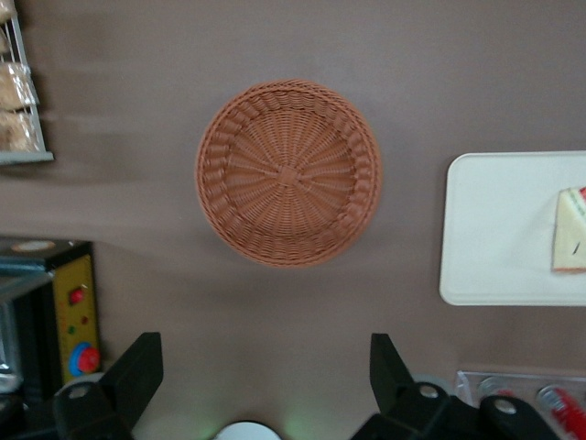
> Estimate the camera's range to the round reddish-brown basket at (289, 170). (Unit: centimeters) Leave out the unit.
59.7
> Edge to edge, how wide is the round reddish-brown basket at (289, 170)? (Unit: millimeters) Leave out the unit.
289
